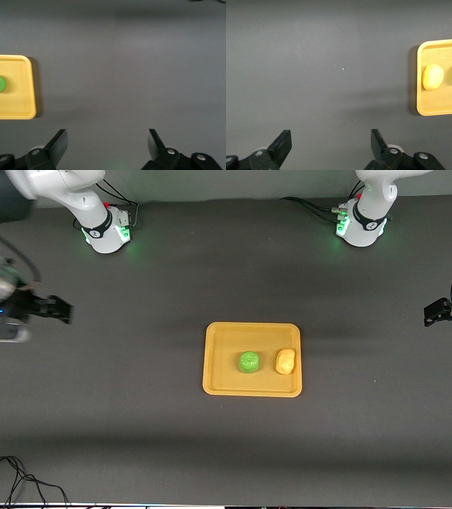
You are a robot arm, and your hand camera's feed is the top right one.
How far laterally do the gripper fingers have to travel to be aligned with the potato at pixel (432, 77)? (in inches) Use a full sentence.
The lateral shift required before the jaws line up with the potato at pixel (432, 77) is 12.5 in right.
Quick one: depth of the potato at pixel (432, 77)? (in inches) Use a full sentence.
By my estimate, the potato at pixel (432, 77) is 17.8 in from the camera.
In the wrist cam, what up/down offset separates the end effector's pointing axis from the potato at pixel (432, 77)? (in inches) Use a full sentence.
For the arm to point straight at the potato at pixel (432, 77), its up/down shift in the gripper's own frame is 2.7 in up.
